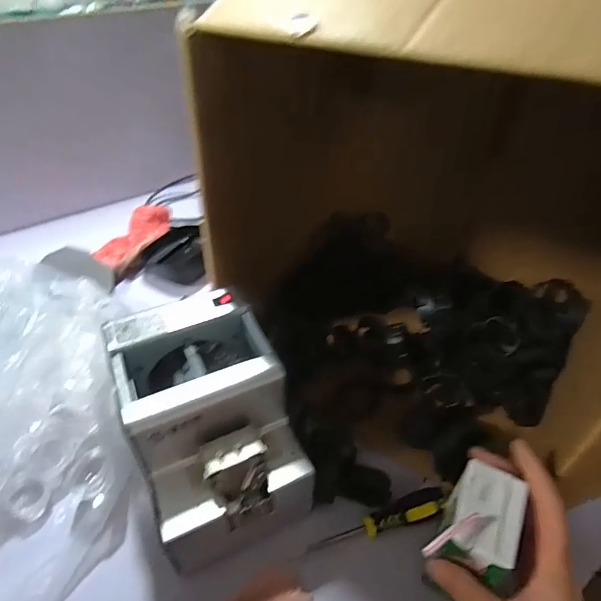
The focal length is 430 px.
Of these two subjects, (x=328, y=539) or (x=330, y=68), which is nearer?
(x=328, y=539)

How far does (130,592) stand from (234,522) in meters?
0.11

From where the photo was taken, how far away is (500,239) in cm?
55.8

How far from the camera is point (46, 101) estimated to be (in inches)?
28.33

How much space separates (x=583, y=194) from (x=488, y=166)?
0.11 m

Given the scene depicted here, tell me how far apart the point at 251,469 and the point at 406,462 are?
0.17 metres

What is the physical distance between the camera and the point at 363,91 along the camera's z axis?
634 millimetres

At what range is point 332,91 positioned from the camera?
2.116 feet

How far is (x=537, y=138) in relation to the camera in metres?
0.49

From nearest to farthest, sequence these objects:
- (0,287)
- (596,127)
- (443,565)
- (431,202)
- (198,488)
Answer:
(443,565)
(198,488)
(596,127)
(0,287)
(431,202)

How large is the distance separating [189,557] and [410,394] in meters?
0.26

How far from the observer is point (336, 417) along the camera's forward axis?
0.47m

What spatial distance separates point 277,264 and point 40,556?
1.435ft

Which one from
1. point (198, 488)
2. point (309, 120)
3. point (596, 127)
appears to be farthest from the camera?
point (309, 120)

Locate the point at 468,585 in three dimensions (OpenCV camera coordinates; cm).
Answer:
(11.8, 19.9, 30.3)

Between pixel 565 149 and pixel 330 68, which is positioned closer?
pixel 565 149

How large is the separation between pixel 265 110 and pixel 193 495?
0.55m

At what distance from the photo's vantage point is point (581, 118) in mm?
449

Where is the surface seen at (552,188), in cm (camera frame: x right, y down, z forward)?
(28.9, -12.8, 49.6)

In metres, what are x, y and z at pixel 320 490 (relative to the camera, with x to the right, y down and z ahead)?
(0.019, 0.183, 0.417)

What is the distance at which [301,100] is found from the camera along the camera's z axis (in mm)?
657

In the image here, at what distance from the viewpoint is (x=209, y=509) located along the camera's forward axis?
0.33 metres
